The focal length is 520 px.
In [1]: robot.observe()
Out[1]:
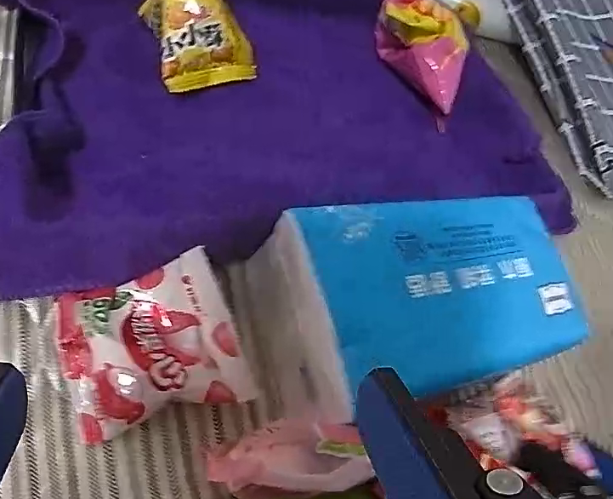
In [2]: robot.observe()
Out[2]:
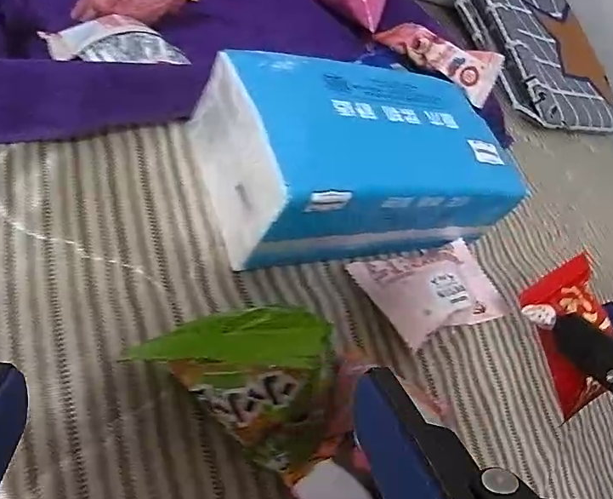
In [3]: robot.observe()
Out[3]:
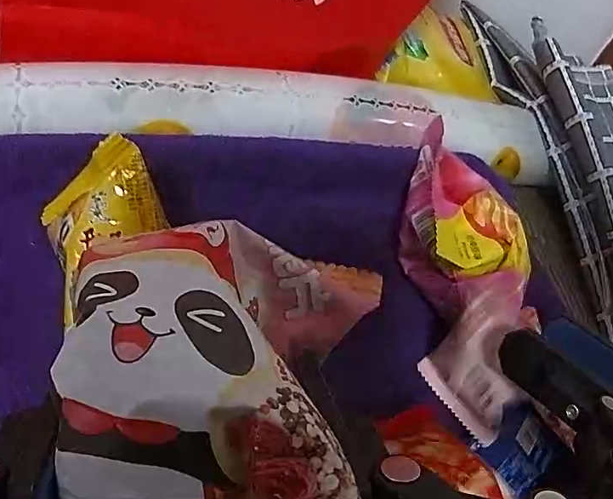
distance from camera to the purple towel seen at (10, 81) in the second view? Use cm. Somewhere near 18.9 cm.
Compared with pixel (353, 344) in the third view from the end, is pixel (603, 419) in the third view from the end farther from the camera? Yep
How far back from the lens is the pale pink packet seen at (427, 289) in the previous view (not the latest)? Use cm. About 24.5 cm from the camera.
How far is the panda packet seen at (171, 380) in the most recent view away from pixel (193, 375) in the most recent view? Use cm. Around 0.4 cm, point to point.
